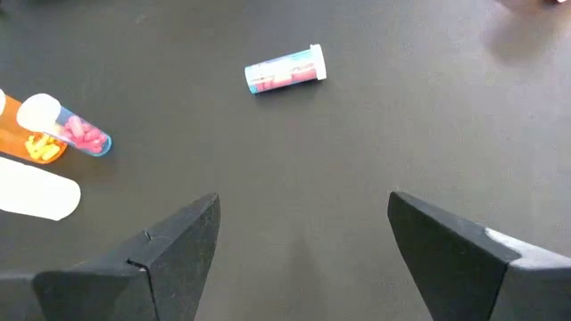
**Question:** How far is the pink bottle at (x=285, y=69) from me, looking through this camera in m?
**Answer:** ~0.230m.

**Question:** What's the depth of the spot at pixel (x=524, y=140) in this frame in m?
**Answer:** ~0.195m.

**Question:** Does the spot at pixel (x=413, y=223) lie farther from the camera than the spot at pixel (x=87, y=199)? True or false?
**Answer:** False.

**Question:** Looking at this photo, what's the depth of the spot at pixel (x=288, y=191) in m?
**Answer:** ~0.210m.

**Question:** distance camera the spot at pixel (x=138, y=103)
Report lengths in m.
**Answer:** ~0.266m.

